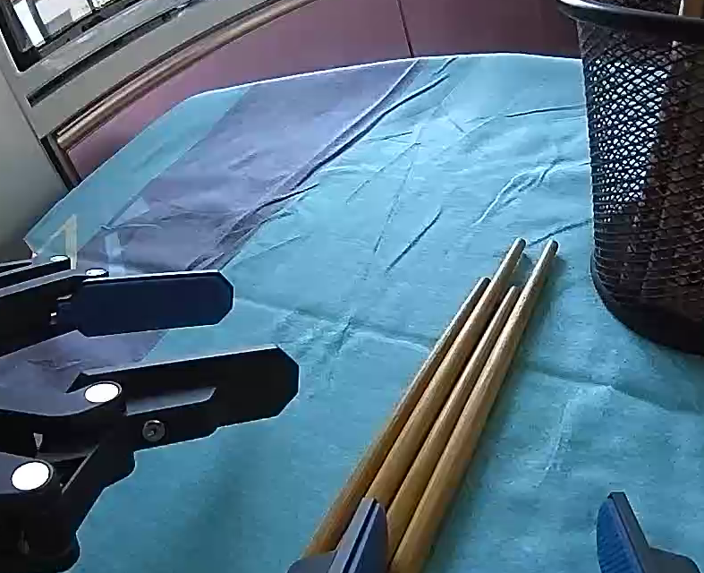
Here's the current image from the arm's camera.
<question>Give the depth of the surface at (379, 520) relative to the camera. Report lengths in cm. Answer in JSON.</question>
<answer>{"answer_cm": 10.4}</answer>
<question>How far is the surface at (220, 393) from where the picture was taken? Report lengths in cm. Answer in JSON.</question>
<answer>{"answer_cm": 11.5}</answer>
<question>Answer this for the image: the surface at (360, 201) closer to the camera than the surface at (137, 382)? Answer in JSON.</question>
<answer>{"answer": false}</answer>
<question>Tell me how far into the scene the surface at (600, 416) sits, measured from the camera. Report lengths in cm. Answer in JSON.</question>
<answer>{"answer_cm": 12.4}</answer>
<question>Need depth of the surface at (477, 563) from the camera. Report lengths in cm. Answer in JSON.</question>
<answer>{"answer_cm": 10.8}</answer>
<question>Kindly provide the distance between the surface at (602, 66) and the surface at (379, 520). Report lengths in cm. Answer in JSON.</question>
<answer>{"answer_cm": 11.0}</answer>
